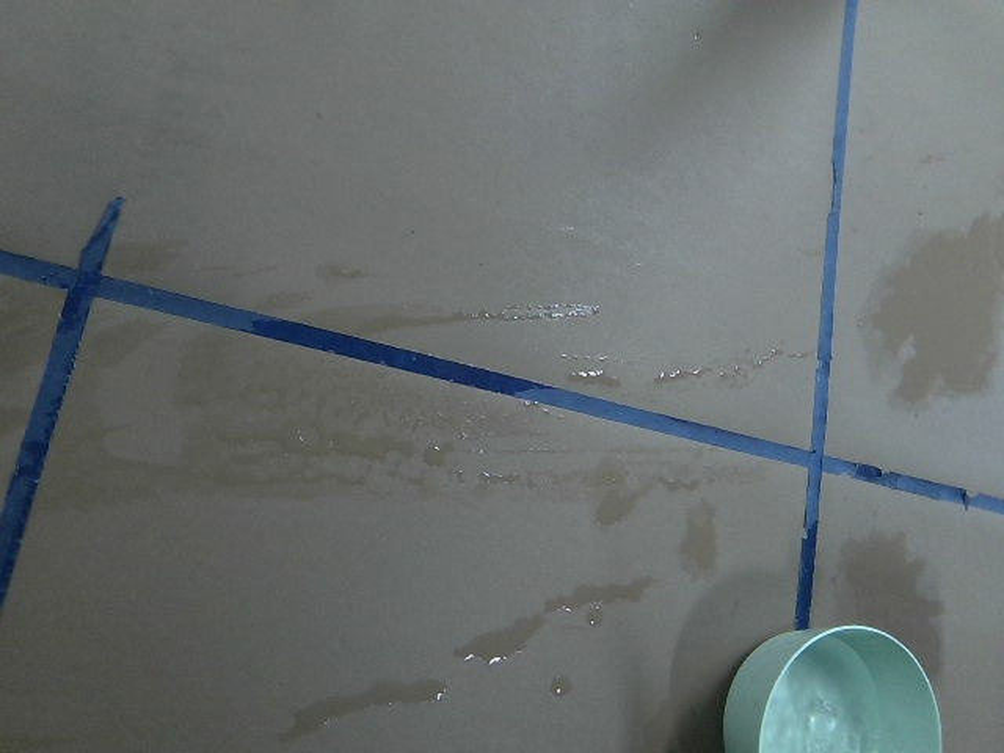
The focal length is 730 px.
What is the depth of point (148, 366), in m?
0.32
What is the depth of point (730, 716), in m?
0.38
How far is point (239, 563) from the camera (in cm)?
31.7
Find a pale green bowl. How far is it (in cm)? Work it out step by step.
Position in the image: (838, 689)
Opposite edges: (730, 689), (932, 689)
Size in pixels = 932 - 730 = 202 px
Physical size ≈ 11.0 cm
Depth = focal length · physical size / size in pixels = 730 · 11.0 / 202 = 39.8 cm
